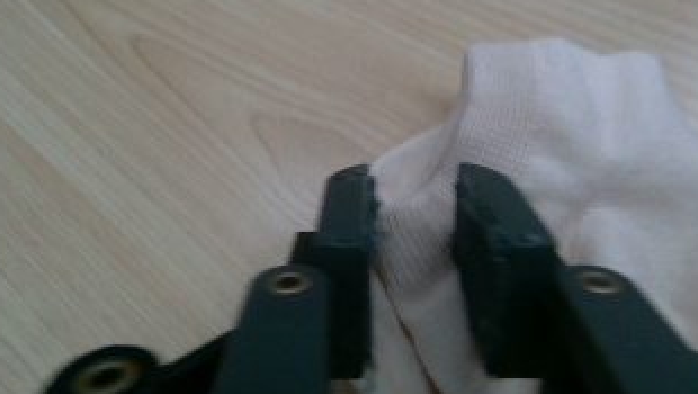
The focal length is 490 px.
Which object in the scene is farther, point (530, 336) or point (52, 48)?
point (52, 48)

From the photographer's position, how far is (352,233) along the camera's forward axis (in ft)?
0.250

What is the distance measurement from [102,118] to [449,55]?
0.351ft

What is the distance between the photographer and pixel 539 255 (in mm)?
71

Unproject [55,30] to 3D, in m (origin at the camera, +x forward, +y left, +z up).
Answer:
(0.173, 0.102, 0.058)

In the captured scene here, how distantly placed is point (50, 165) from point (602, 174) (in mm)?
143

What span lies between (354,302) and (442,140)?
0.051 m

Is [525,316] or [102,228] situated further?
[102,228]

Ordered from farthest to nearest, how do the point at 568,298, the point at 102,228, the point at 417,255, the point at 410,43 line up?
the point at 410,43 > the point at 102,228 > the point at 417,255 > the point at 568,298

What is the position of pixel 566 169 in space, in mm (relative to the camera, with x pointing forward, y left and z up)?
(98, -45, 6)

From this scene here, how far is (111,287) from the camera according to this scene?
0.394 feet

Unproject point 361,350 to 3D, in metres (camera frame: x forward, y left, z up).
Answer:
(0.077, -0.002, -0.024)

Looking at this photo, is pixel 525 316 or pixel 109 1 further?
pixel 109 1

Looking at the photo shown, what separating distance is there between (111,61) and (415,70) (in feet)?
0.326

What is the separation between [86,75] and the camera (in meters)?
0.160

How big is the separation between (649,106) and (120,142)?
13.9 cm

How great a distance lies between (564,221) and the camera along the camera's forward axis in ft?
0.315

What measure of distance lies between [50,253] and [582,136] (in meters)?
0.129

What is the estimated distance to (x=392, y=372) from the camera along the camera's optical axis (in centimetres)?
8.8

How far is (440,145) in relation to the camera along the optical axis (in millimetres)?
112

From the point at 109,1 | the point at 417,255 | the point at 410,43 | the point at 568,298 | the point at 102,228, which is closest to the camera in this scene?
the point at 568,298

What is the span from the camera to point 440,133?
117 mm

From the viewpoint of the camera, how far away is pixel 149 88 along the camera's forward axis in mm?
154
